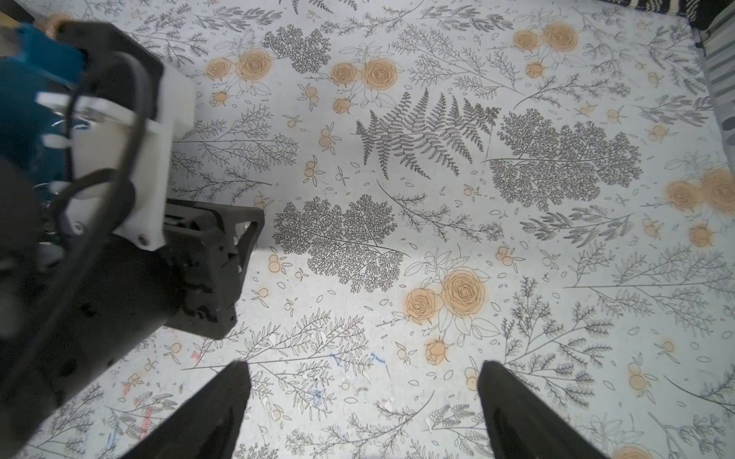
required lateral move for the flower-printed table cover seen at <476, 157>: Right.
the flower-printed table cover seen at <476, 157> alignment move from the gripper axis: Right: 11 cm, up: 3 cm.
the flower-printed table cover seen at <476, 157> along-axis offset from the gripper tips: 21 cm.
